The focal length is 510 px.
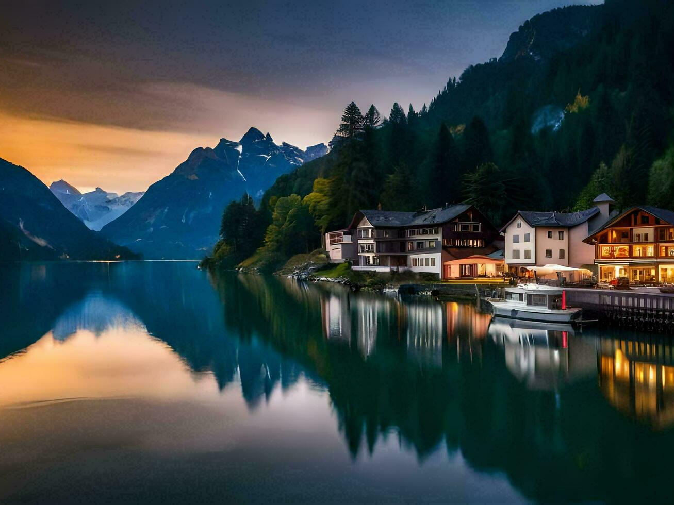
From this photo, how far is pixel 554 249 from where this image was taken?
64986 mm

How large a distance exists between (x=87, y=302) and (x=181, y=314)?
798 inches

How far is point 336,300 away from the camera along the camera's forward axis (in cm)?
6515

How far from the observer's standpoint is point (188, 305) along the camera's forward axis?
219 feet

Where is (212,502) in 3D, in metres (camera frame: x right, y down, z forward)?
(-3.46, 6.97, 14.37)

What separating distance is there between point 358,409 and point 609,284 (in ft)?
138

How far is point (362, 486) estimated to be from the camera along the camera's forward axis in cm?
1518

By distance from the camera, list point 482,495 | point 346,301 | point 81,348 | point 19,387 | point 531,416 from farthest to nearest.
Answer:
1. point 346,301
2. point 81,348
3. point 19,387
4. point 531,416
5. point 482,495

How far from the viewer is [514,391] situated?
24534 millimetres

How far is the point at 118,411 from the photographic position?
2280 cm

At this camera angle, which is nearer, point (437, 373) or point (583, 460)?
point (583, 460)

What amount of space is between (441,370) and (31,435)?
19555 millimetres

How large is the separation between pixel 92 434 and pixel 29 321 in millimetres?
38102

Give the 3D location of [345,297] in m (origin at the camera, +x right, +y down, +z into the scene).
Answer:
(1.13, 6.06, 68.74)

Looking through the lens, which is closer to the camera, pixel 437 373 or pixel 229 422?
pixel 229 422

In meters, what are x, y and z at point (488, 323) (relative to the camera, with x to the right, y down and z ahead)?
(13.47, 6.31, 45.26)

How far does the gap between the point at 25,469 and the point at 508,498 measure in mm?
14898

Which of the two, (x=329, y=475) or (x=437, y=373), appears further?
(x=437, y=373)

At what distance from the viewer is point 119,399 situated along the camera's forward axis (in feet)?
81.5

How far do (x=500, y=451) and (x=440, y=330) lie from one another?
79.5ft

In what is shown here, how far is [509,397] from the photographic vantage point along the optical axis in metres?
23.6

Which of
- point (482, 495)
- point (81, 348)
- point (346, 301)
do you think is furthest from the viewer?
point (346, 301)

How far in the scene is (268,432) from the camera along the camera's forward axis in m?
19.9
